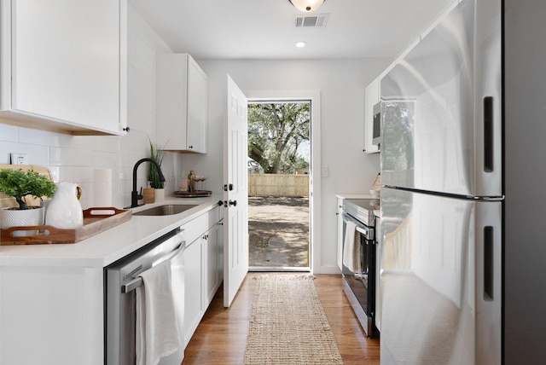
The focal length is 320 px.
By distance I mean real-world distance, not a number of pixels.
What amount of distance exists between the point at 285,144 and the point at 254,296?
3003mm

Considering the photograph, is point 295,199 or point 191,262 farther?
point 295,199

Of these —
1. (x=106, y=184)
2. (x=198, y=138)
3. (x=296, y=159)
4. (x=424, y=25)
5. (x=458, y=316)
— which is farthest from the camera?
(x=296, y=159)

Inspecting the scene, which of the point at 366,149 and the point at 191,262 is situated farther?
the point at 366,149

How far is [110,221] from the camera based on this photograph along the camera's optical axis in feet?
4.99

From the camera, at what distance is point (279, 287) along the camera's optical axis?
3242 millimetres

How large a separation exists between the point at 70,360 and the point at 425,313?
1.17 meters

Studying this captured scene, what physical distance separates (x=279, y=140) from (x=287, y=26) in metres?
2.75

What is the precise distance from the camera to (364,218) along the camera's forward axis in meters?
2.34

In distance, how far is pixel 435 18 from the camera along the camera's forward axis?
268 cm

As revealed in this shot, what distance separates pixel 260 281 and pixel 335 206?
3.84ft

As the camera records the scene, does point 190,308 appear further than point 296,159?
No

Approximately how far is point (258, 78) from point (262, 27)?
84cm

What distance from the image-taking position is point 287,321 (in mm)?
2518

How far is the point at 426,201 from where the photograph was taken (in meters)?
1.08

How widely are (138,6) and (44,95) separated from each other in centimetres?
168

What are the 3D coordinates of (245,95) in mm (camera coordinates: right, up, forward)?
(-305, 953, 3557)

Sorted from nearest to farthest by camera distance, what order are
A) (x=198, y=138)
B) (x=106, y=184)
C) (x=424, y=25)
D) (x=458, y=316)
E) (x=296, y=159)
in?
1. (x=458, y=316)
2. (x=106, y=184)
3. (x=424, y=25)
4. (x=198, y=138)
5. (x=296, y=159)

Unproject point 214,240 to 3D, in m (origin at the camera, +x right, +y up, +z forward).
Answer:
(-0.51, -0.51, 2.81)

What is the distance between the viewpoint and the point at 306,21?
8.90 feet

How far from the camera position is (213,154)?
12.1 ft

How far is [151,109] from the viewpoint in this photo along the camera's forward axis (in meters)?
2.92

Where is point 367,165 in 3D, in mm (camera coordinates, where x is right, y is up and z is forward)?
(1066, 188, 3656)
